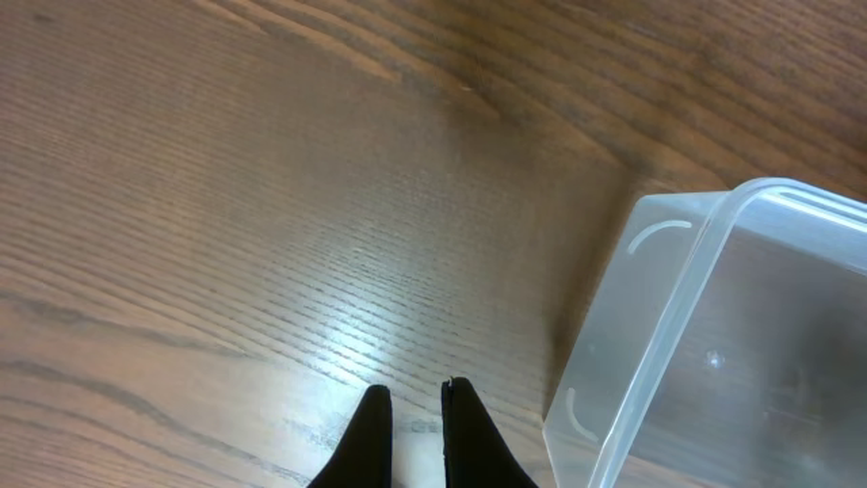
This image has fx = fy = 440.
The approach depth from the fingertips to the container at [711, 395] is about 13.4 cm.
With the gripper as reference, the container at [711, 395] sits to the right.
